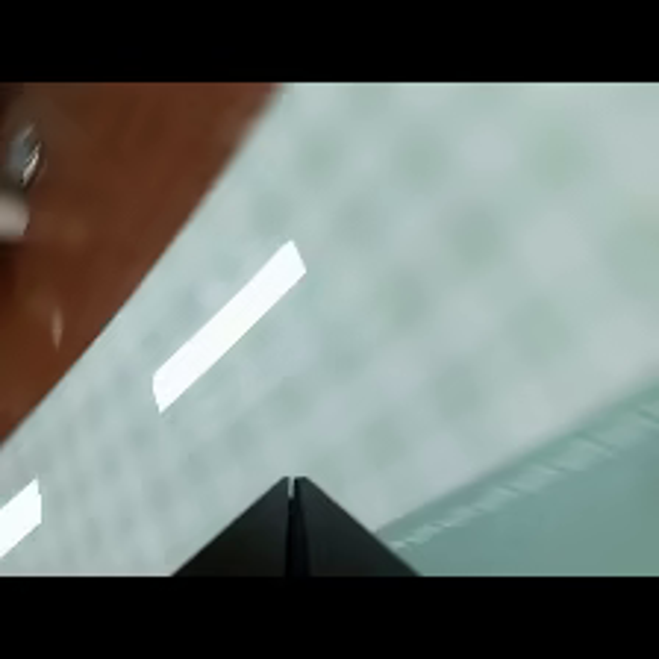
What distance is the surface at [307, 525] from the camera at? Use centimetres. ~15.8 cm.
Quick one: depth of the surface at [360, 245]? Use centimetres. ~56.3 cm.
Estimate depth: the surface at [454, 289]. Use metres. ~0.505 m.
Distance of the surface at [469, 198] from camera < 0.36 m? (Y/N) N.
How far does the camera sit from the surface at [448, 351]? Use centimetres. ~50.9 cm.
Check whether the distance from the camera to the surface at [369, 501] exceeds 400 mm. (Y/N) Y.
